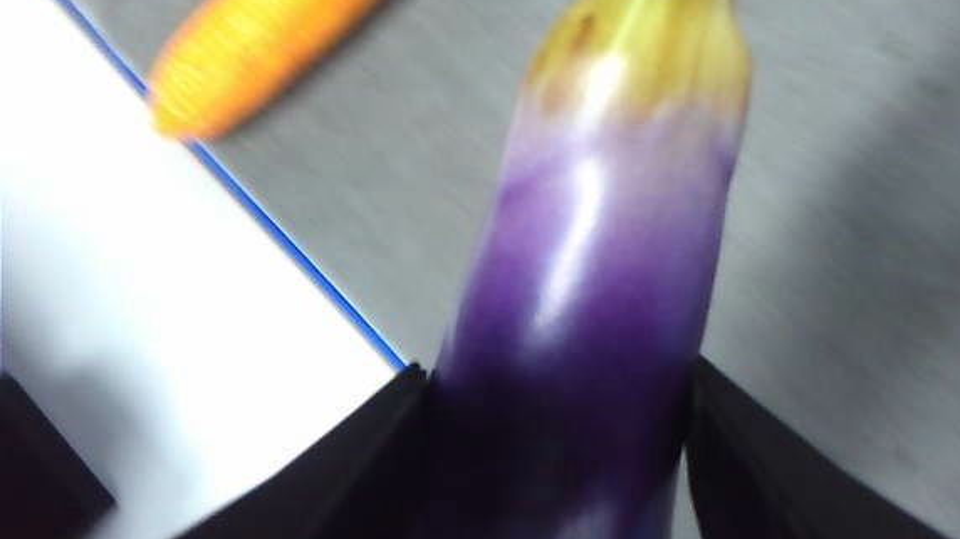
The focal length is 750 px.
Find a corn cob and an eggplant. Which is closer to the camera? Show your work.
Corn cob: pixel (277, 10), depth ~ 32.4 cm
Eggplant: pixel (588, 308), depth ~ 9.6 cm
Comparison: 9.6 < 32.4
Closer to the camera: eggplant
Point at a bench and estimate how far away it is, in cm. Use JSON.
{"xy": [873, 224], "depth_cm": 33.5}
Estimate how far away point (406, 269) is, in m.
0.345
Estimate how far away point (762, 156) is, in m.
0.342
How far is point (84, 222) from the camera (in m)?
0.352
